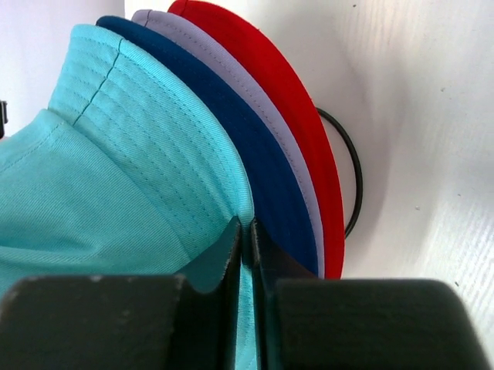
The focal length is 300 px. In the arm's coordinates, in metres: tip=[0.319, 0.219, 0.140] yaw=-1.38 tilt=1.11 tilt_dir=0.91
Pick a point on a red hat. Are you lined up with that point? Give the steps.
Red hat: at (245, 42)
Going straight down, the gripper lands at: (244, 220)
Gap right in the picture ~ -0.014 m
Gap up in the picture ~ 0.088 m
Picture right, in the arm's axes = (cos(yaw), sin(yaw)) = (cos(-1.38), sin(-1.38)) = (0.190, -0.982)
Picture up, in the arm's axes = (-sin(yaw), cos(yaw)) = (0.982, 0.190)
Move = gap right * picture right + gap up * picture up = -0.014 * (0.190, -0.982) + 0.088 * (0.982, 0.190) = (0.084, 0.030) m
Target = tip + move = (0.319, 0.219) + (0.084, 0.030) = (0.403, 0.249) m
Distance to move = sqrt(0.084**2 + 0.030**2) = 0.089 m
Lined up (within 0.02 m)? 0.089 >= 0.02, so no
